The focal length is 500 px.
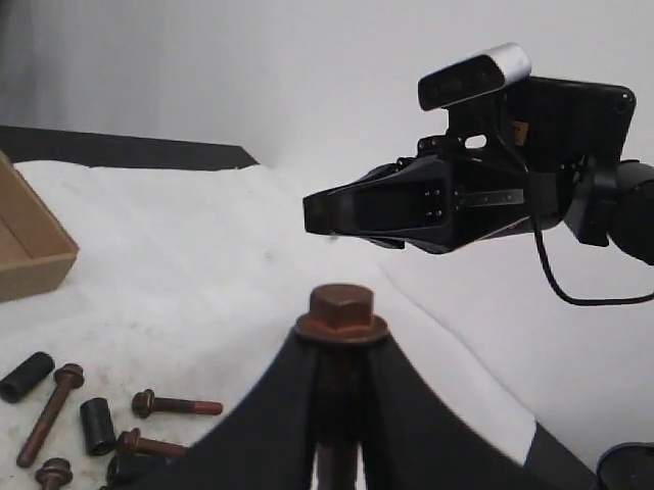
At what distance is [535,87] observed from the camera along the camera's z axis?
308 mm

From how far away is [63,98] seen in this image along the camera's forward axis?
3.869 feet

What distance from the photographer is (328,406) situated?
105 mm

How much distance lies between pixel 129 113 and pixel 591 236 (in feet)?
3.189

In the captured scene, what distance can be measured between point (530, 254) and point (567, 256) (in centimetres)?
4.6

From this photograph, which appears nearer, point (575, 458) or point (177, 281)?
point (177, 281)

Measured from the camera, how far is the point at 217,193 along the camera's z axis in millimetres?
727

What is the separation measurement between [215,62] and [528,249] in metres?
0.617

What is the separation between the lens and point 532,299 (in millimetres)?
694

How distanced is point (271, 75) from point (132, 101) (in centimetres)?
37.0

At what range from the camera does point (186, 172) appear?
0.728 m

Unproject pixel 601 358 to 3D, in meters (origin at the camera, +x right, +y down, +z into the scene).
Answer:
(0.355, 0.177, 0.661)

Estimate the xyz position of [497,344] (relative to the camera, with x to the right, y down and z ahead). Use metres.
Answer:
(0.244, 0.175, 0.731)

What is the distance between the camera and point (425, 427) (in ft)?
0.249

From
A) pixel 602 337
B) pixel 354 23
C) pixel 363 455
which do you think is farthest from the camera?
pixel 354 23

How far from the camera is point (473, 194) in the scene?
0.280 m

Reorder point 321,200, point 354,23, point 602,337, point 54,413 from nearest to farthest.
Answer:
point 321,200 < point 54,413 < point 602,337 < point 354,23

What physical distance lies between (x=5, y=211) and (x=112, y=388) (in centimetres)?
19.3

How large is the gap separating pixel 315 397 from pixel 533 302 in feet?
2.168

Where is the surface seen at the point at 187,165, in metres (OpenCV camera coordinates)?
(-0.206, -0.084, 0.743)

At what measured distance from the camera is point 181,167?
2.380ft

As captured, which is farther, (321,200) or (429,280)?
(429,280)

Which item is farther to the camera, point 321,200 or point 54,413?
point 54,413
